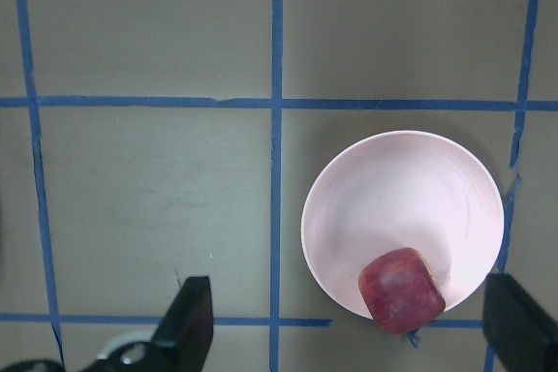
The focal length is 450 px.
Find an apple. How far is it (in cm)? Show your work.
Pixel: (399, 291)
Edge pixels: (381, 255), (417, 327)
Size in pixels = √((417 − 381)² + (327 − 255)²) = 80 px
True size ≈ 7.3 cm
Depth = focal length × true size ÷ size in pixels = 450 × 7.3 ÷ 80 = 41.1 cm
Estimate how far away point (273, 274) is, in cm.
48.3
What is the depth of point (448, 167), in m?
0.45
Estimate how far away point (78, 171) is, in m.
0.46
